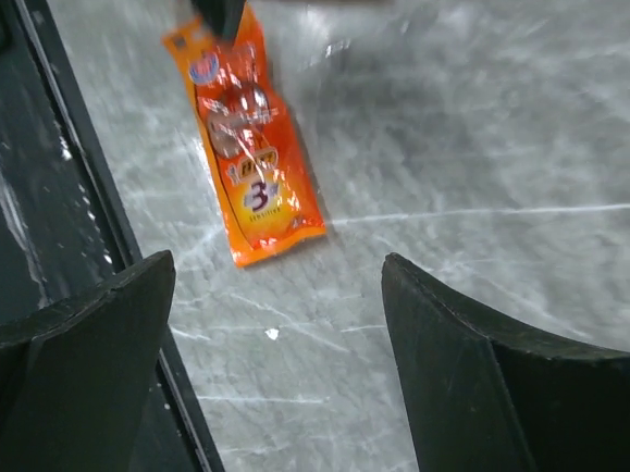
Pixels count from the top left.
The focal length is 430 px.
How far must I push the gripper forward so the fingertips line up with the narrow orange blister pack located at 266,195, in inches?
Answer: 4.6 in
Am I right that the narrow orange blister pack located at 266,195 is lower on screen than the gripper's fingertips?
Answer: no
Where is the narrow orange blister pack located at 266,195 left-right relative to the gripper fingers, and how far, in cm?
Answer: left 1.2 cm
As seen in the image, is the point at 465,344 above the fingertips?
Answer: no
